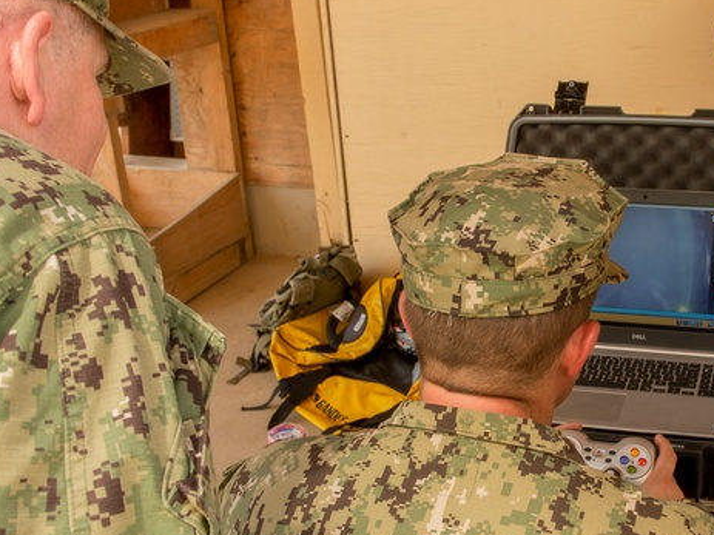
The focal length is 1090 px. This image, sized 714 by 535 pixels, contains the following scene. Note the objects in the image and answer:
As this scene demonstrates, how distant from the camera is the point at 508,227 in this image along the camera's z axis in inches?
48.7

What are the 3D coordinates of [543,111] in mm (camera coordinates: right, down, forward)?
(358, -299, 2078)

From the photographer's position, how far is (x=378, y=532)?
1.10 m

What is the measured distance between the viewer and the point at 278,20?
3.75 m

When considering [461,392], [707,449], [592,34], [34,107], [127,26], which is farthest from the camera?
[127,26]

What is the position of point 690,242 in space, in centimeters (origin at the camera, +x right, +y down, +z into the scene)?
(57, -4, 181)

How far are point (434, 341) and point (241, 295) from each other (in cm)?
265

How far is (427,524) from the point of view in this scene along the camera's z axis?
3.58 ft

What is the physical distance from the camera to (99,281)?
2.84 ft

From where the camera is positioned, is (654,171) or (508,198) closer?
(508,198)

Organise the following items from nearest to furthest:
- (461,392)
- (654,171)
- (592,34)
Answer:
(461,392) < (654,171) < (592,34)

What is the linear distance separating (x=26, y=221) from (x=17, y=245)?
0.8 inches

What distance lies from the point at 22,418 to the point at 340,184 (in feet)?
8.46

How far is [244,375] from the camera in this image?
3267 millimetres

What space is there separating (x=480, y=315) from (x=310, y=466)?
0.82 ft

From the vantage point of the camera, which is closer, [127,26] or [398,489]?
[398,489]

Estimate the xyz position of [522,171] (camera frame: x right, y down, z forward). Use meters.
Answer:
(0.21, -0.12, 1.37)

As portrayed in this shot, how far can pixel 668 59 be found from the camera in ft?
8.91

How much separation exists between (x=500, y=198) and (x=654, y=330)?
716mm

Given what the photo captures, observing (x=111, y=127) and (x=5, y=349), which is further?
(x=111, y=127)

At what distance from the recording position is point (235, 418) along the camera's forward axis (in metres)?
3.10

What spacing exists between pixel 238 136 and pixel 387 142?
99 cm

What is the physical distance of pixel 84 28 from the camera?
1104mm
